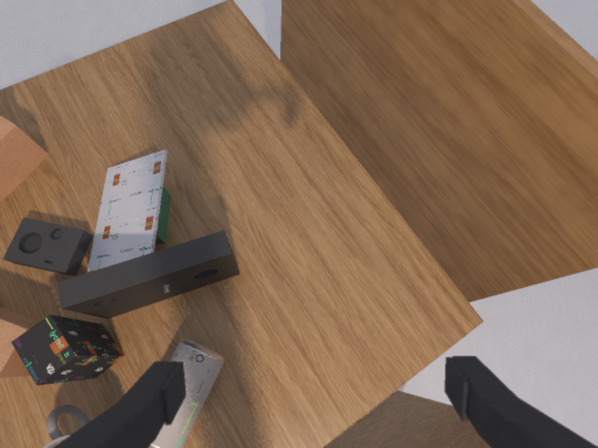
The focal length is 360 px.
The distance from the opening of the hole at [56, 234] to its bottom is 0.8 centimeters.
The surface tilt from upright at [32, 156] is 0 deg.
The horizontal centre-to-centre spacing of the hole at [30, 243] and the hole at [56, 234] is 3.7 centimeters.
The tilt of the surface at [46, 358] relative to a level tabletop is 0 deg.
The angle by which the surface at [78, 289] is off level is 0 deg.
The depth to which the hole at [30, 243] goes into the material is 1.2 centimeters.
